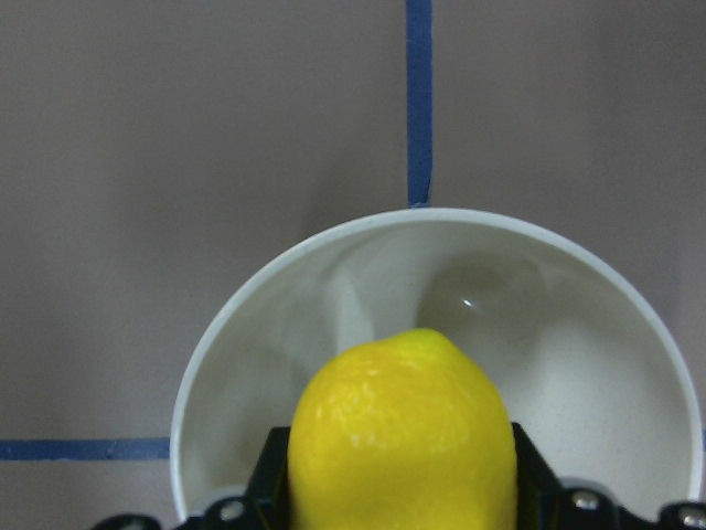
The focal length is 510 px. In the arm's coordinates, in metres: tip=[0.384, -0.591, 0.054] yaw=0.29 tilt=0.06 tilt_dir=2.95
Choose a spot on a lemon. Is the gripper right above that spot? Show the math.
Lemon: at (403, 442)
Where the gripper would land: (393, 449)
Error right in the picture: about 0.003 m
Error up in the picture: about 0.013 m
Picture right, in the arm's axes = (cos(yaw), sin(yaw)) = (cos(0.29), sin(0.29)) = (0.958, 0.286)
Picture up, in the arm's axes = (-sin(yaw), cos(yaw)) = (-0.286, 0.958)
Move = error right * picture right + error up * picture up = 0.003 * (0.958, 0.286) + 0.013 * (-0.286, 0.958) = (-0.001, 0.013) m
Target = tip + move = (0.384, -0.591) + (-0.001, 0.013) = (0.383, -0.578) m
Distance to move = sqrt((-0.001)^2 + 0.013^2) = 0.013 m
Lined up (within 0.02 m)? 0.013 < 0.02, so yes
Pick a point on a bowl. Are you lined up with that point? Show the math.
Bowl: at (339, 286)
Where the gripper would land: (393, 449)
Error right in the picture: about -0.020 m
Error up in the picture: about 0.045 m
Picture right, in the arm's axes = (cos(yaw), sin(yaw)) = (cos(0.29), sin(0.29)) = (0.958, 0.286)
Picture up, in the arm's axes = (-sin(yaw), cos(yaw)) = (-0.286, 0.958)
Move = error right * picture right + error up * picture up = -0.020 * (0.958, 0.286) + 0.045 * (-0.286, 0.958) = (-0.032, 0.037) m
Target = tip + move = (0.384, -0.591) + (-0.032, 0.037) = (0.352, -0.554) m
Distance to move = sqrt((-0.032)^2 + 0.037^2) = 0.049 m
Lined up (within 0.02 m)? 0.049 >= 0.02, so no
